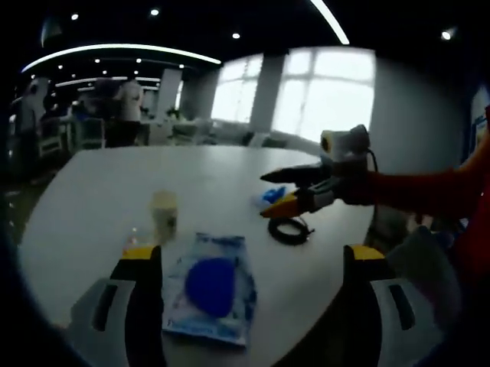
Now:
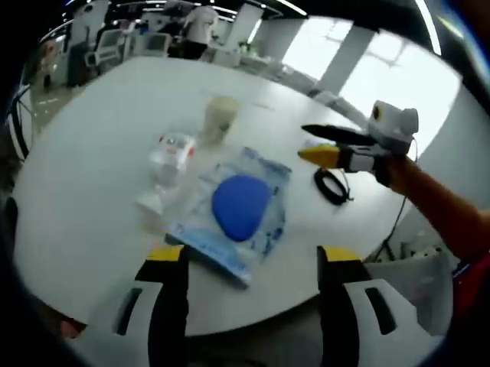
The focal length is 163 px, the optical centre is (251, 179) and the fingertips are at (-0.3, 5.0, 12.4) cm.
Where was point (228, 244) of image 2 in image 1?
[214, 321]
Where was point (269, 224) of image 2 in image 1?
[242, 291]
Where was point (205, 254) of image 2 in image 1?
[198, 335]
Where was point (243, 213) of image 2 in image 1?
[217, 291]
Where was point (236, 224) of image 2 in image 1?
[214, 303]
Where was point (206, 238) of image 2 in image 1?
[194, 322]
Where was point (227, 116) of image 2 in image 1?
[170, 212]
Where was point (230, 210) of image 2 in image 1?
[204, 294]
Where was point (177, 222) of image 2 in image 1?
[166, 319]
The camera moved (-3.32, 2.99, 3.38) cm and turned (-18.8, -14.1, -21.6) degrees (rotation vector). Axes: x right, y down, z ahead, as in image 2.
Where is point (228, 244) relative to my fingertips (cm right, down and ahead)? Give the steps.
Match in image 1: (214, 321)
Lens distortion: too large to triangulate
Estimated depth ≈ 17.4 cm
Right of the camera ≈ -2.6 cm
Down from the camera ≈ 7.4 cm
Offset = (right, down, depth) - fingertips = (-2.6, 7.4, 17.4) - (-0.3, 5.0, 12.4) = (-2.3, 2.4, 5.0) cm
Would closing now pinch that exact spot? no
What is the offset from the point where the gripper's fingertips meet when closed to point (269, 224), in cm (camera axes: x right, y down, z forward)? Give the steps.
Match in image 1: (242, 291)
Lens distortion: too large to triangulate
Estimated depth ≈ 21.8 cm
Right of the camera ≈ 2.4 cm
Down from the camera ≈ 6.2 cm
Offset = (right, down, depth) - fingertips = (2.4, 6.2, 21.8) - (-0.3, 5.0, 12.4) = (2.7, 1.2, 9.4) cm
Would closing now pinch that exact spot? no
